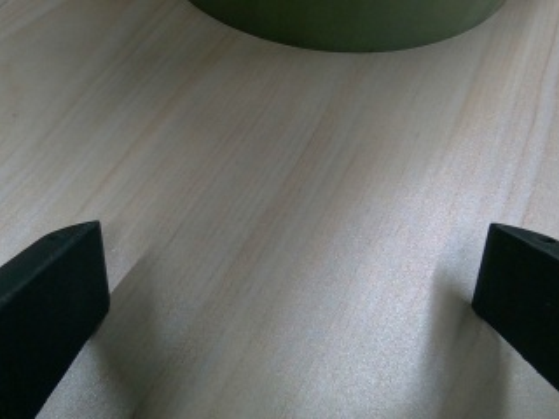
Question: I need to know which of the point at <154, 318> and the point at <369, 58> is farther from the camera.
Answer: The point at <369, 58>

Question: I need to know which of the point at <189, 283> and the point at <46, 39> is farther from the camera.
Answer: The point at <46, 39>

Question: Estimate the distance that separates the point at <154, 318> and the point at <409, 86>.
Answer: 11.3 cm

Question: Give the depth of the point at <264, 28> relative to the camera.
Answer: 13.9 cm

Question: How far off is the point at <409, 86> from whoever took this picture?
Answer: 13.6 cm

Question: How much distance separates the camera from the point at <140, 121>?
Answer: 12.2 cm

